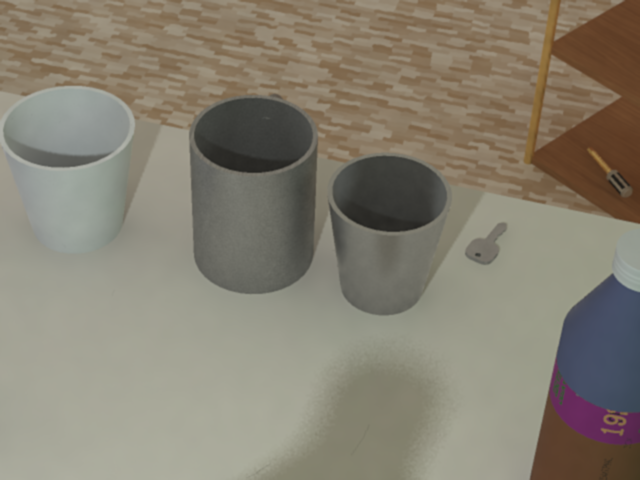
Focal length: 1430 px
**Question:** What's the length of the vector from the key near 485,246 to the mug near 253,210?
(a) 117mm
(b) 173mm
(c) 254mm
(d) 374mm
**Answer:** b

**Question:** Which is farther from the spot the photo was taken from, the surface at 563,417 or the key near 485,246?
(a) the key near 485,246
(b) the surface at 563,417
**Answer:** a

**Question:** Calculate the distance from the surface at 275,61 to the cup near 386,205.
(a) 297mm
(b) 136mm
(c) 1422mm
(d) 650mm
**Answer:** c

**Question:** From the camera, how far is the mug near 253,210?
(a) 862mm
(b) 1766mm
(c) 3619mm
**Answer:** a

